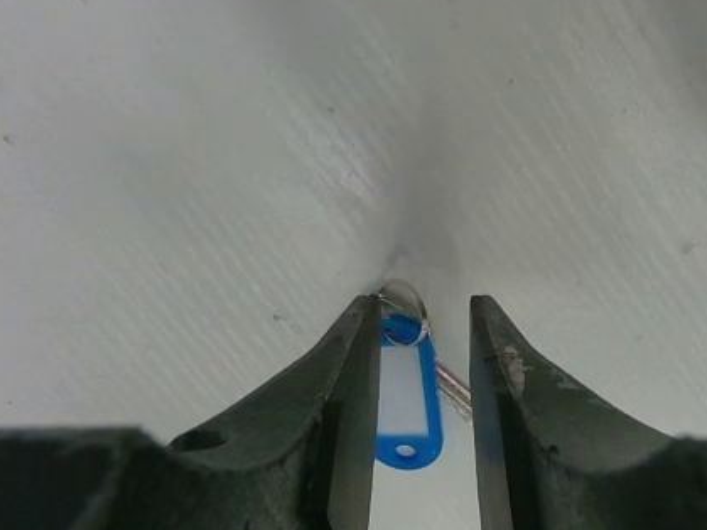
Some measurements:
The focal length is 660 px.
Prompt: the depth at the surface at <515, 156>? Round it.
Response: 0.15 meters

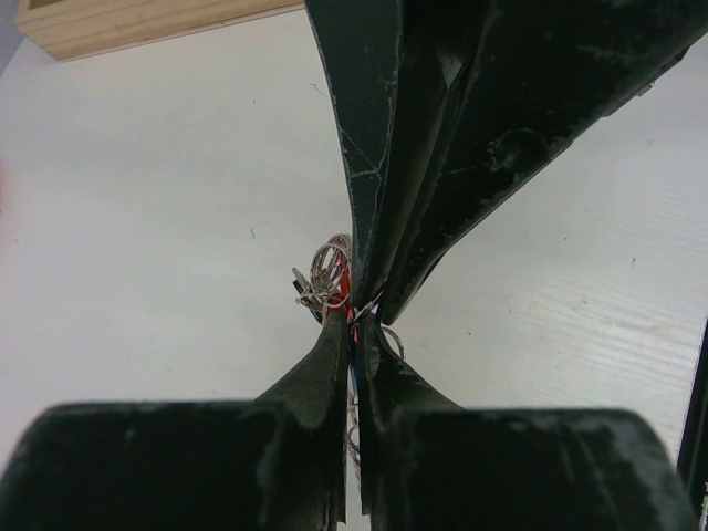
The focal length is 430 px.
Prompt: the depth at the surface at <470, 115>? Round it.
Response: 0.06 meters

